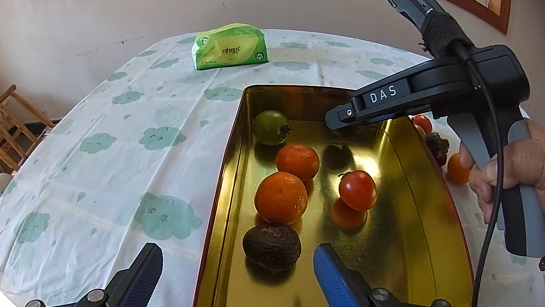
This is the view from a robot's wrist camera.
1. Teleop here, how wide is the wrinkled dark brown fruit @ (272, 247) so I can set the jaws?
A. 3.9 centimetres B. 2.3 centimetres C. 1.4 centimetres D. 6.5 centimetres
A.
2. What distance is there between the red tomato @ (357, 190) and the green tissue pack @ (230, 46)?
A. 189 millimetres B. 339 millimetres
B.
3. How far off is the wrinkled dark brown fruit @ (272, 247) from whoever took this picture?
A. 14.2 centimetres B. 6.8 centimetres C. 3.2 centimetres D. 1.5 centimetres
A.
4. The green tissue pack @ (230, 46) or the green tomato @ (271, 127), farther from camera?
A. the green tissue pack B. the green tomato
A.
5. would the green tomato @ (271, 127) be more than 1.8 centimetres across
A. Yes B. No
A.
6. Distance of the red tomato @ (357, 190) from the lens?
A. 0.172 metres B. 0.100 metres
A.
